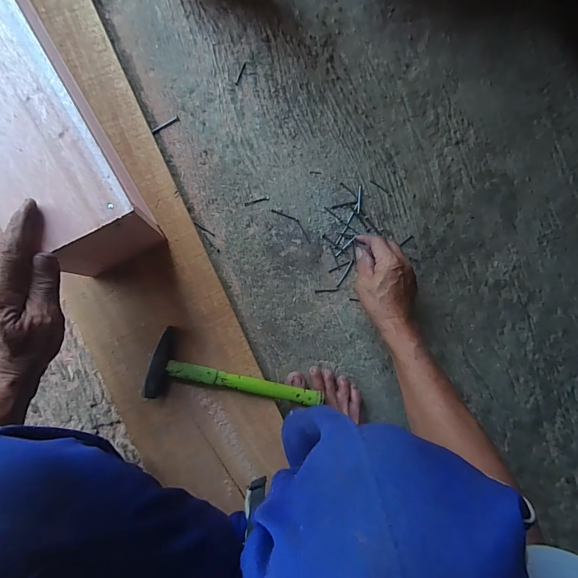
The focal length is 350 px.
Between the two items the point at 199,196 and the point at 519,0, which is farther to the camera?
the point at 519,0

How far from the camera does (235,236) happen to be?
1.713ft

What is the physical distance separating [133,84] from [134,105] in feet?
0.206

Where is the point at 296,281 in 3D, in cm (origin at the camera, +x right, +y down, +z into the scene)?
(1.1, -1.2, 53.3)

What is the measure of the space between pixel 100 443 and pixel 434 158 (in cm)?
58.8

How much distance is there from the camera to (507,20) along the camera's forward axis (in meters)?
0.597

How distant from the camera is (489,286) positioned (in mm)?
573

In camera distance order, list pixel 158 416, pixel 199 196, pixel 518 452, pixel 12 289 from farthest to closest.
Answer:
pixel 518 452 > pixel 199 196 > pixel 158 416 > pixel 12 289

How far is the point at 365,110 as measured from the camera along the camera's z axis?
0.553 m

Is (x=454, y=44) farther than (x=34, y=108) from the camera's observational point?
Yes

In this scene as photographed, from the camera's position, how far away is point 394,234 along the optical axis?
0.556 metres

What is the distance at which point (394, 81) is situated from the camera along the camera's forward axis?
1.842 feet

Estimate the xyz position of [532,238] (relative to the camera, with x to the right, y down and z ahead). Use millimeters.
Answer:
(411, -85, 584)

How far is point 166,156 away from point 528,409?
2.322 ft

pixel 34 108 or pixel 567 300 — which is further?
pixel 567 300

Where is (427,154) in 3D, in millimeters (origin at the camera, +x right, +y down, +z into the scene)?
(227, -219, 565)

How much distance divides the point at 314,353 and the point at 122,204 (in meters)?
0.337

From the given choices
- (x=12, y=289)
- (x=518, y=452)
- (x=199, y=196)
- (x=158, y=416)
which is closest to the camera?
(x=12, y=289)

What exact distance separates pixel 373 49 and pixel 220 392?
0.583m

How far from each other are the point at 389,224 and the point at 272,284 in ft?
0.693

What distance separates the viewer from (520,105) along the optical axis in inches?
23.19

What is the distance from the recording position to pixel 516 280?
58.1 centimetres

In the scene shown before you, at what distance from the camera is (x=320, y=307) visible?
21.17 inches
